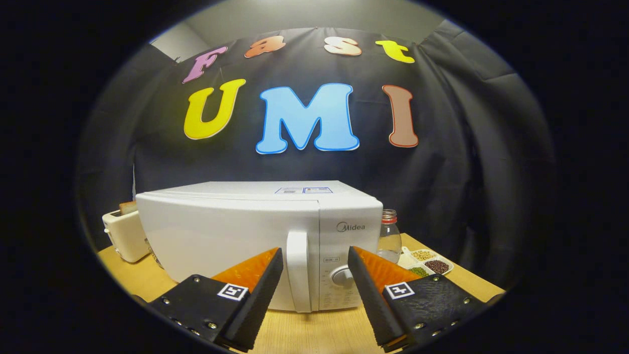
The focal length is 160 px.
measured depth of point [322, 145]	0.511 m
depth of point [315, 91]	0.514 m
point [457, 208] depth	0.511 m
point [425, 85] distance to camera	0.516 m
